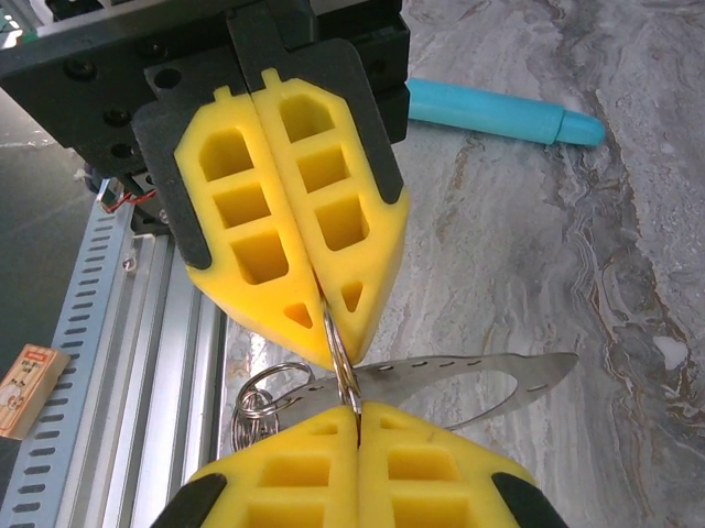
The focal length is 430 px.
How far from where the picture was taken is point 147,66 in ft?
0.34

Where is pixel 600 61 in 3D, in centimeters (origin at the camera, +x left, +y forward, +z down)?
(-23.9, 41.2, -19.7)

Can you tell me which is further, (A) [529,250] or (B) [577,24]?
(B) [577,24]

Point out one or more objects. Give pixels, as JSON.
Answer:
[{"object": "keyring", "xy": [256, 404]}]

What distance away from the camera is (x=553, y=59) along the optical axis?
0.42 meters

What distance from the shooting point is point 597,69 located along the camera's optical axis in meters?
0.41

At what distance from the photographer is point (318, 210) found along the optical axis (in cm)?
9.4

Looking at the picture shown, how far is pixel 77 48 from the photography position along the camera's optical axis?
0.10 m

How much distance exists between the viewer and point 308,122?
101 millimetres

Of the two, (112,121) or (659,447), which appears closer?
(112,121)

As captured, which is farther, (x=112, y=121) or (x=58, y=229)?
(x=58, y=229)

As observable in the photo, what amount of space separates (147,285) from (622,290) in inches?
13.95

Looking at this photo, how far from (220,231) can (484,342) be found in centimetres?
23.3

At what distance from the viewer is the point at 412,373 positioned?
0.27 m

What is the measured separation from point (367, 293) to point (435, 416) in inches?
7.84

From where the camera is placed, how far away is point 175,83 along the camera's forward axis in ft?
0.34

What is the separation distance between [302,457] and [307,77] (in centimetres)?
7.8

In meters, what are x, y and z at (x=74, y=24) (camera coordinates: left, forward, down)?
(0.066, 0.100, -0.056)
